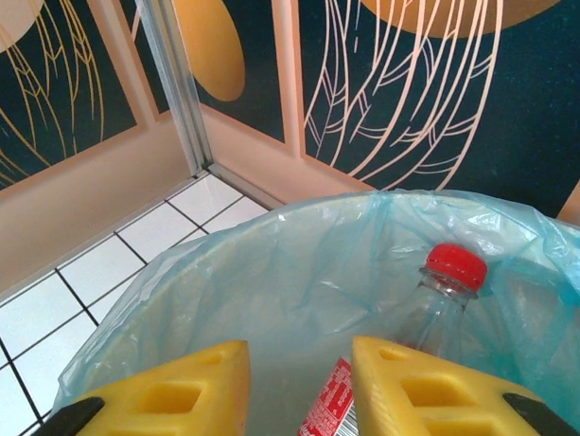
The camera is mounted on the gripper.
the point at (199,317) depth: 0.183 metres
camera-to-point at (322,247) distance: 0.211 metres
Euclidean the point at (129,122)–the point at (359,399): 0.654 metres
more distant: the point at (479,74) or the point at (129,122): the point at (129,122)
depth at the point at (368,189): 0.489 metres
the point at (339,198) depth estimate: 0.199 metres
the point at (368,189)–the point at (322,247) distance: 0.295 metres
